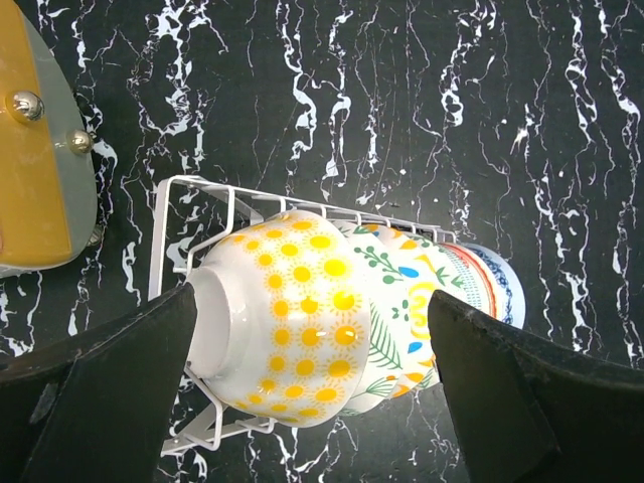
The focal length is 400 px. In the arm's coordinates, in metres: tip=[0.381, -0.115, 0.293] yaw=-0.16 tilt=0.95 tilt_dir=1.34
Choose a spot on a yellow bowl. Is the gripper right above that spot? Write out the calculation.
Yellow bowl: pixel (280, 346)
Going straight down, the gripper lands at: (305, 290)
Offset right in the picture ≈ -0.011 m
Offset up in the picture ≈ -0.024 m
Picture right, in the arm's axes = (cos(yaw), sin(yaw)) = (cos(-0.16), sin(-0.16)) = (0.987, -0.159)
Picture up, in the arm's axes = (-sin(yaw), cos(yaw)) = (0.159, 0.987)
Move = offset right × picture right + offset up × picture up = -0.011 × (0.987, -0.159) + (-0.024) × (0.159, 0.987) = (-0.015, -0.022) m
Goal = tip + move = (0.381, -0.115) + (-0.015, -0.022) = (0.366, -0.137) m
Length of the move = √((-0.015)² + (-0.022)²) = 0.027 m
Lined up (within 0.02 m)? 0.027 ≥ 0.02, so no
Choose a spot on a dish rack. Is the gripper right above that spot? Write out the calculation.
Dish rack: pixel (206, 430)
Going straight down, the gripper lands at: (305, 290)
Offset right in the picture ≈ -0.055 m
Offset up in the picture ≈ -0.088 m
Picture right, in the arm's axes = (cos(yaw), sin(yaw)) = (cos(-0.16), sin(-0.16)) = (0.987, -0.159)
Picture up, in the arm's axes = (-sin(yaw), cos(yaw)) = (0.159, 0.987)
Move = offset right × picture right + offset up × picture up = -0.055 × (0.987, -0.159) + (-0.088) × (0.159, 0.987) = (-0.068, -0.078) m
Goal = tip + move = (0.381, -0.115) + (-0.068, -0.078) = (0.313, -0.193) m
Length of the move = √((-0.068)² + (-0.078)²) = 0.103 m
Lined up (within 0.02 m)? 0.103 ≥ 0.02, so no
